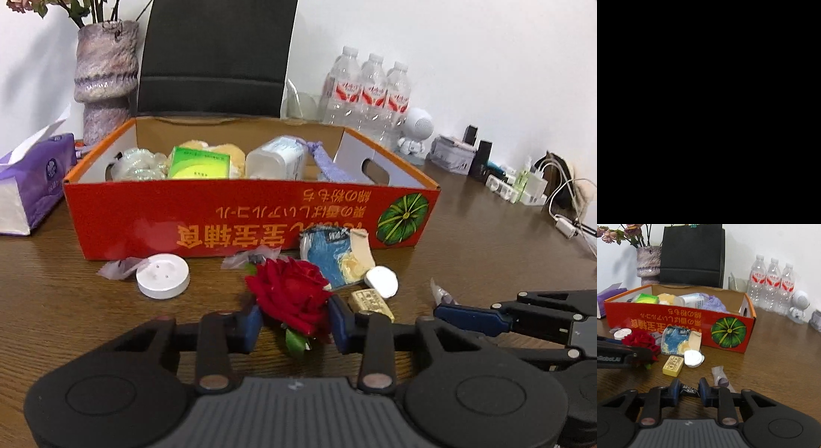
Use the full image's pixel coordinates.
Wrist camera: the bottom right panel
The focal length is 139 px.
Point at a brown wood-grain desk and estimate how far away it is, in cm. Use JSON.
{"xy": [782, 359], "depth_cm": 22.3}
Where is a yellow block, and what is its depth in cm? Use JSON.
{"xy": [672, 365], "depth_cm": 18.8}
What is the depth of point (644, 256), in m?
0.475
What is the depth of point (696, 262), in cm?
43.7
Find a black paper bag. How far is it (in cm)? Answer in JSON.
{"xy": [692, 252], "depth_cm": 42.3}
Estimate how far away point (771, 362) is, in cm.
21.5
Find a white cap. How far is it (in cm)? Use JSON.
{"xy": [693, 358], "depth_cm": 20.2}
